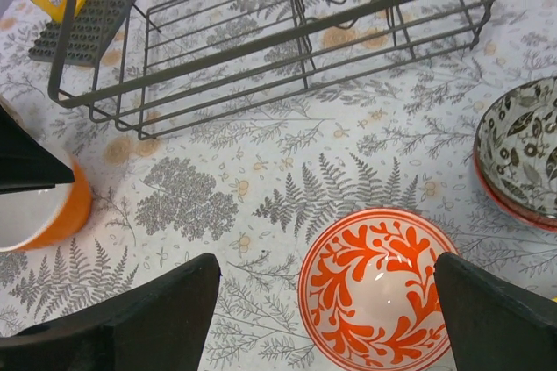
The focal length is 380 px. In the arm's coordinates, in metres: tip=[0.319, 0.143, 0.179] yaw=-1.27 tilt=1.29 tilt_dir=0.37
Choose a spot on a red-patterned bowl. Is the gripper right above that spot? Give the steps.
Red-patterned bowl: pixel (369, 309)
Spot straight below the gripper: (378, 318)
Gap right in the picture ~ -0.007 m
Gap up in the picture ~ 0.007 m
Picture right, in the arm's axes = (cos(yaw), sin(yaw)) = (cos(-1.27), sin(-1.27)) = (0.296, -0.955)
Picture up, in the arm's axes = (-sin(yaw), cos(yaw)) = (0.955, 0.296)
Move = gap right * picture right + gap up * picture up = -0.007 * (0.296, -0.955) + 0.007 * (0.955, 0.296) = (0.005, 0.009) m
Goal = tip + move = (0.319, 0.143) + (0.005, 0.009) = (0.324, 0.152) m
Length of the move = sqrt(0.005**2 + 0.009**2) = 0.010 m
Lined up (within 0.02 m)? 0.010 < 0.02, so yes
